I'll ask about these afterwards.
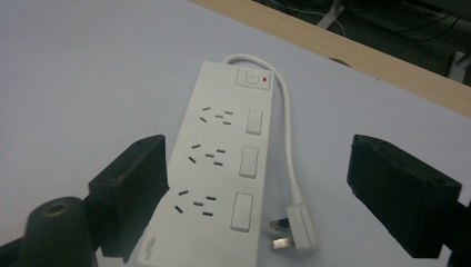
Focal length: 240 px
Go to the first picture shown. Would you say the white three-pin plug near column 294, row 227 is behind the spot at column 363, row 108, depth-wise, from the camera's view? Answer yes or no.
No
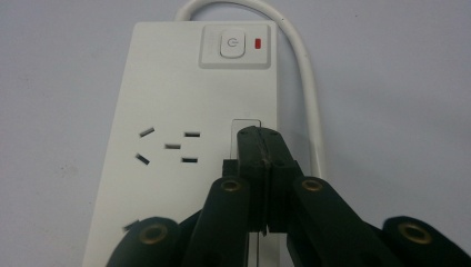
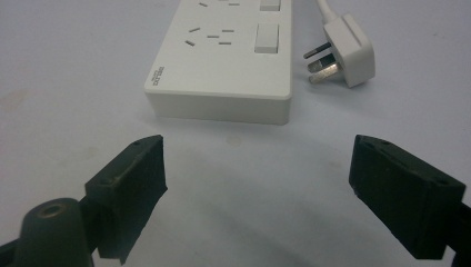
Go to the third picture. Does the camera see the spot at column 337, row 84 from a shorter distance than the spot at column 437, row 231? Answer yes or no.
No
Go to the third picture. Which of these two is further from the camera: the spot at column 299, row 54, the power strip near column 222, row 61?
spot at column 299, row 54
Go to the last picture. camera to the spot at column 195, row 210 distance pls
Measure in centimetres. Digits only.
12.6
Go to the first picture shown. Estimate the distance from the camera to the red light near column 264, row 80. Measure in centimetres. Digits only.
26.9
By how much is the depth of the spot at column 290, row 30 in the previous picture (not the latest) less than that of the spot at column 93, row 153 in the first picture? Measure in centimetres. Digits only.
8.4
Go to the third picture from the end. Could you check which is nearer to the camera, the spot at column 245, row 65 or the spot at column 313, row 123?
spot at column 313, row 123
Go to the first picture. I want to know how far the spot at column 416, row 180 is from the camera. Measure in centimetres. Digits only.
6.8
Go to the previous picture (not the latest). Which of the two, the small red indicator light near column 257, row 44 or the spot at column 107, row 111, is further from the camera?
spot at column 107, row 111
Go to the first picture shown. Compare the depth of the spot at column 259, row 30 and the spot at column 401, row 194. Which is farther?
spot at column 259, row 30
